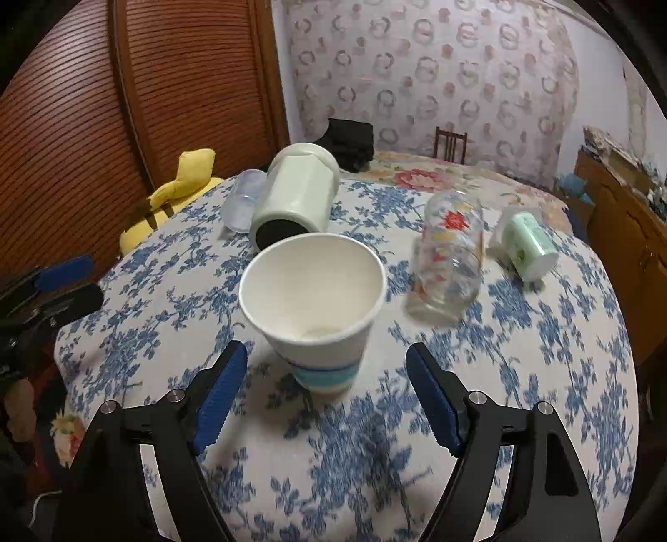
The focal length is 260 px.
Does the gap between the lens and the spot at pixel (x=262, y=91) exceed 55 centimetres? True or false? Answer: True
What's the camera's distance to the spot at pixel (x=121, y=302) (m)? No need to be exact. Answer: 0.24 metres
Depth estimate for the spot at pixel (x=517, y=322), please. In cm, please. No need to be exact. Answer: 18 centimetres
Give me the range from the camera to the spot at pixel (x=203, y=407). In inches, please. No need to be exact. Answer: 3 inches
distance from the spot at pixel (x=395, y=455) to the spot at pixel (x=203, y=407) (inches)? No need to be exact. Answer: 5 inches
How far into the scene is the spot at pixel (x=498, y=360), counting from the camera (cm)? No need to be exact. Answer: 16 centimetres
